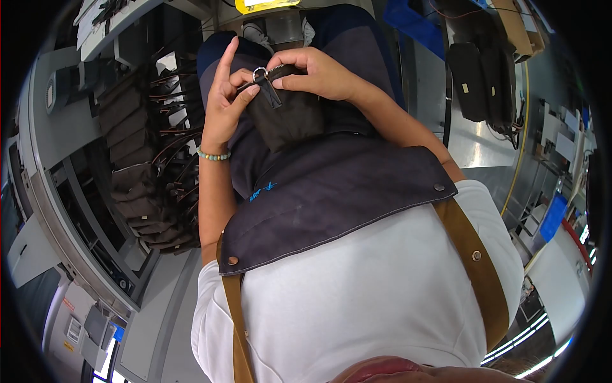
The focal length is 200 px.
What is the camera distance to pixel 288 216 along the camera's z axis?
190 mm

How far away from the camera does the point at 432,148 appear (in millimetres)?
265

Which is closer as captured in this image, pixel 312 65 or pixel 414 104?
pixel 312 65

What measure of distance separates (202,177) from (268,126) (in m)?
0.138

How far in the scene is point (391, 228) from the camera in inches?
6.39

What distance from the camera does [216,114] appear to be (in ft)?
0.760

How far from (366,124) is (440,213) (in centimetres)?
23.0

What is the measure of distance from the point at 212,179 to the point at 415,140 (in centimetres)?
33.2

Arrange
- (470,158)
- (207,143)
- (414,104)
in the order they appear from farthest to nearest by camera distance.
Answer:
(414,104) > (470,158) > (207,143)

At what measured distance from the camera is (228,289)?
163 mm

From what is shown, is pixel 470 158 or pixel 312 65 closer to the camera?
pixel 312 65

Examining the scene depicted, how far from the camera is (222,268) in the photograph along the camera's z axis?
6.80 inches

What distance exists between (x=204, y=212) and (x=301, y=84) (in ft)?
0.866

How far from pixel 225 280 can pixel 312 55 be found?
0.899 ft

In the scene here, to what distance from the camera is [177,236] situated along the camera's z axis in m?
0.554

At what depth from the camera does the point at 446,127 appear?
1.492 ft

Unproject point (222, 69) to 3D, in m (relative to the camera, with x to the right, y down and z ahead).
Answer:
(-0.107, -0.172, 0.203)

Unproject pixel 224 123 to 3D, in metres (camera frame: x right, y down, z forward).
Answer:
(-0.106, -0.102, 0.236)

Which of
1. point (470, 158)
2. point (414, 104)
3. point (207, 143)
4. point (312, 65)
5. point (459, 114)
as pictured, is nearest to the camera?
point (312, 65)

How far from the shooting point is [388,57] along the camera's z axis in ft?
2.020

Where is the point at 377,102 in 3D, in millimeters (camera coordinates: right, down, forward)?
(105, -135, 237)

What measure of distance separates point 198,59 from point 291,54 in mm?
288
